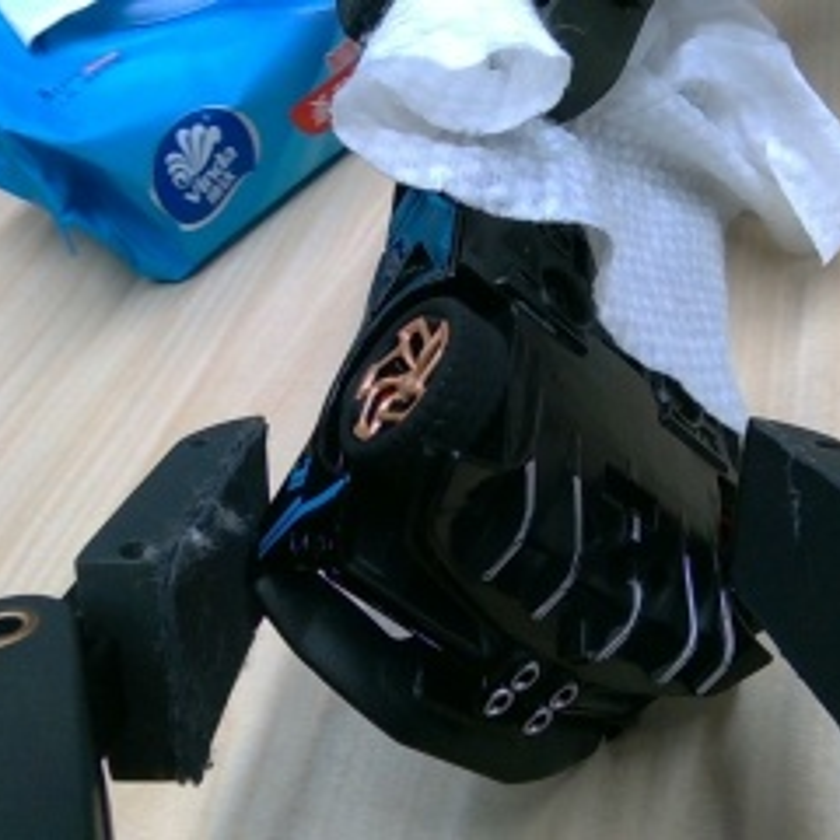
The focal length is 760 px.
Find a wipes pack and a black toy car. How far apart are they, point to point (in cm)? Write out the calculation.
Wipes pack: at (134, 113), depth ≈ 20.7 cm
Black toy car: at (491, 582), depth ≈ 7.3 cm
Gap across the image ≈ 13.3 cm
Depth gap = 20.7 − 7.3 = 13.4 cm
Straight-line distance = √(gap across the image² + depth gap²) = √(13.3² + 13.4²) = 18.9 cm
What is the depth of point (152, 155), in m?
0.210
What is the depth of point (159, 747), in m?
0.066
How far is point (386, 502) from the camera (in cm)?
7.2
